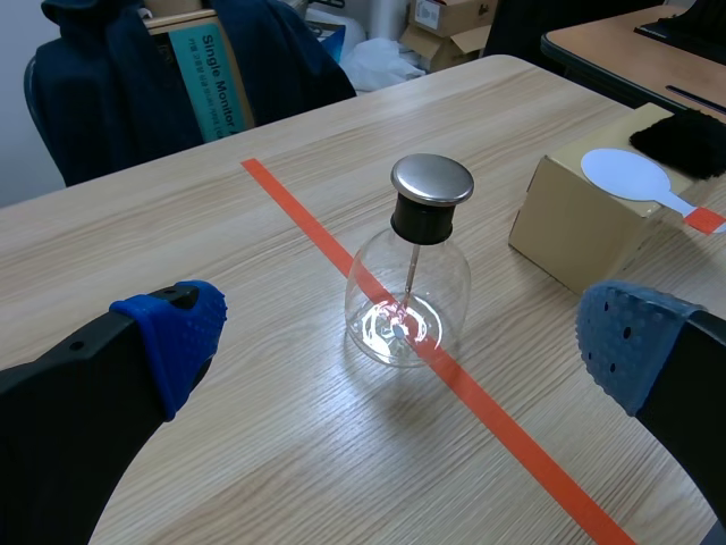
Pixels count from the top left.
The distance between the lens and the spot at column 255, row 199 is 48.2 centimeters.
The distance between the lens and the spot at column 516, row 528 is 27.8 centimeters.
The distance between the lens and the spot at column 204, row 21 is 54.7 centimeters.
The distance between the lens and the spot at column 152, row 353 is 8.4 centimeters.
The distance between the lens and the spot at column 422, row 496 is 28.9 centimeters.
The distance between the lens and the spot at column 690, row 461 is 8.2 centimeters.
